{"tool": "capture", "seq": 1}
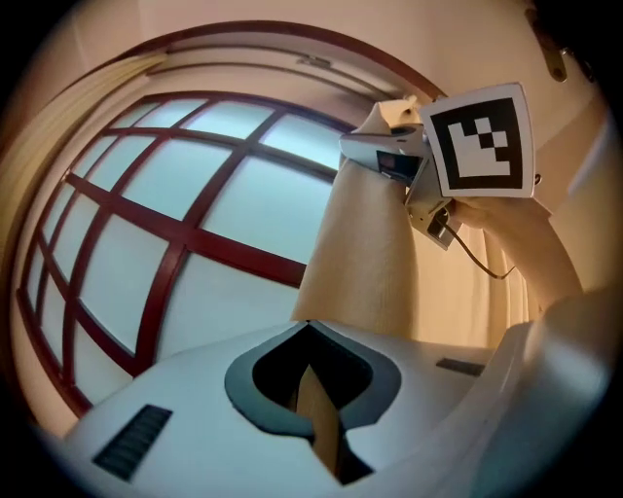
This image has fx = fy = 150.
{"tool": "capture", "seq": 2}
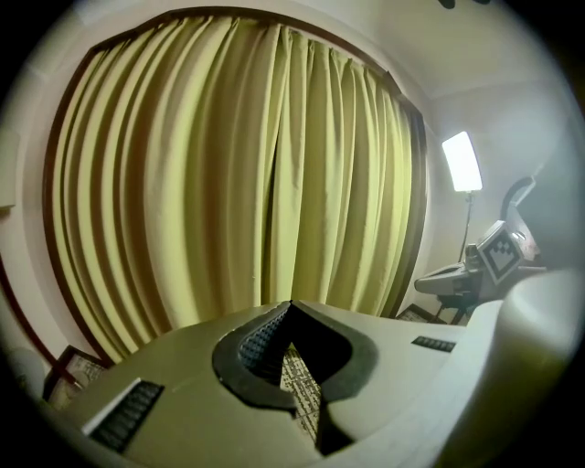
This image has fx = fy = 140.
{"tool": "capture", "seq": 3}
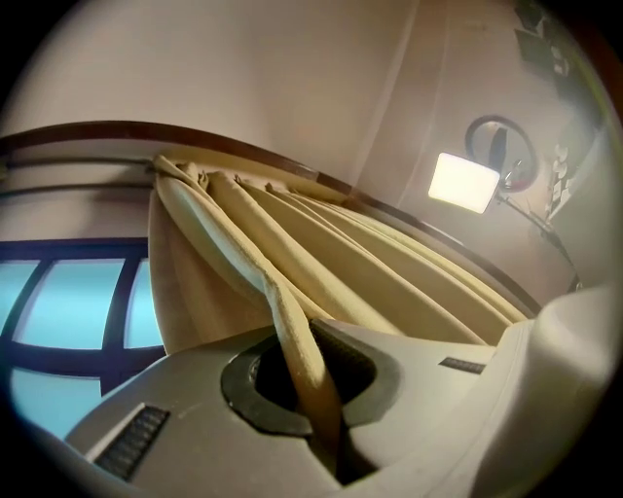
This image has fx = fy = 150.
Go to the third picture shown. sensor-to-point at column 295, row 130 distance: 104.3 cm
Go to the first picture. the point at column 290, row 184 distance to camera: 30.0 cm
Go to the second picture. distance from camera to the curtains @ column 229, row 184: 49.5 cm
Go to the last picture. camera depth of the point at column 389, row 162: 139.7 cm
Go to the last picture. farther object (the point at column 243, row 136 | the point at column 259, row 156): The point at column 243, row 136
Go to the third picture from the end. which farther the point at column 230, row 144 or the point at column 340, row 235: The point at column 230, row 144
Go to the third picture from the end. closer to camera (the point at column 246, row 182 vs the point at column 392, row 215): The point at column 392, row 215
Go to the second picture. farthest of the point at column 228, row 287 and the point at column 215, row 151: The point at column 228, row 287
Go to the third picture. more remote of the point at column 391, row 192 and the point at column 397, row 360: The point at column 391, row 192
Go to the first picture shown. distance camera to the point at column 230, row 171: 27.3 cm
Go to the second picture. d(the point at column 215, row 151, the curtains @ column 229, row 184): 16.5 cm
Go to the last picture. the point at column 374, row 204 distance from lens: 101.1 cm
